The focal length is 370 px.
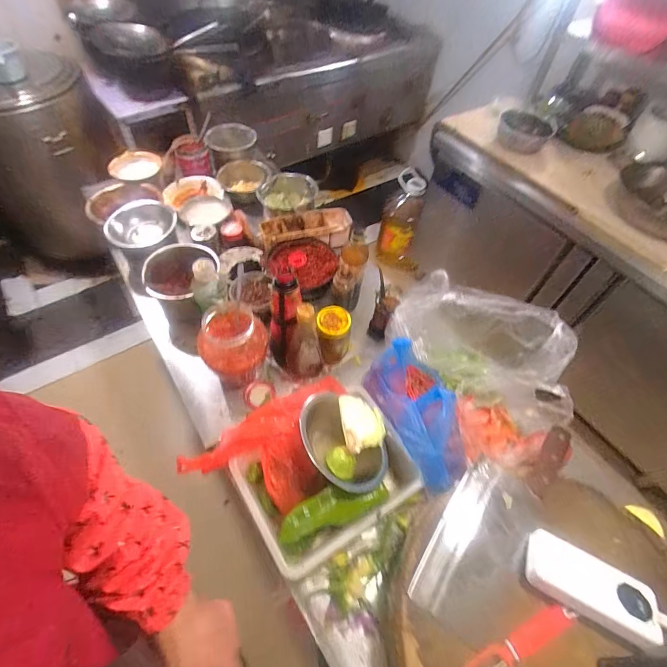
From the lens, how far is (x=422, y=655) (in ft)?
1.470

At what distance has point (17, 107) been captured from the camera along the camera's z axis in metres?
1.340

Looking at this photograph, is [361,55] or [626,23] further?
[361,55]

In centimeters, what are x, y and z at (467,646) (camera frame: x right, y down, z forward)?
(16.1, 37.7, 44.8)

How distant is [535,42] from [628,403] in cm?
182.7

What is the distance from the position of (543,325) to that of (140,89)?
73.36 inches

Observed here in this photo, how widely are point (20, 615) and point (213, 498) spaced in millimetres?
1326

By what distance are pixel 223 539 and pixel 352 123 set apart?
234.1cm

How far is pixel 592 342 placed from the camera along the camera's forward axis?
137.2cm

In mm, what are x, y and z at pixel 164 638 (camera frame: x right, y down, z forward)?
(-178, 321, 392)

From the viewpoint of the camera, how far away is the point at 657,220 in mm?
1134

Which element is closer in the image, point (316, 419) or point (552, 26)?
point (316, 419)

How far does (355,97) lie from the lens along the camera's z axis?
2.191 m

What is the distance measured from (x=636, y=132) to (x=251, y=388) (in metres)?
1.886

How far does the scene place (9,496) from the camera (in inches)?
7.11

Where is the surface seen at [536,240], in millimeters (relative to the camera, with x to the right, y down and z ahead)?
(771, -355, 1415)

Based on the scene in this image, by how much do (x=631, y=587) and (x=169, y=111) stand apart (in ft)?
6.493

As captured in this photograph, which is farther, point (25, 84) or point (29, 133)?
point (29, 133)

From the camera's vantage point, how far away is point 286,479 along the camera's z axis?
0.590 m

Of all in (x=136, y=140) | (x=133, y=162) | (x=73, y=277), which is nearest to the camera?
(x=133, y=162)

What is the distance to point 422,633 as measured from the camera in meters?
0.462

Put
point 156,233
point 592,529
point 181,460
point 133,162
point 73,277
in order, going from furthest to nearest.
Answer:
point 73,277, point 133,162, point 156,233, point 181,460, point 592,529

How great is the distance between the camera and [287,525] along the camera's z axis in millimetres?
569
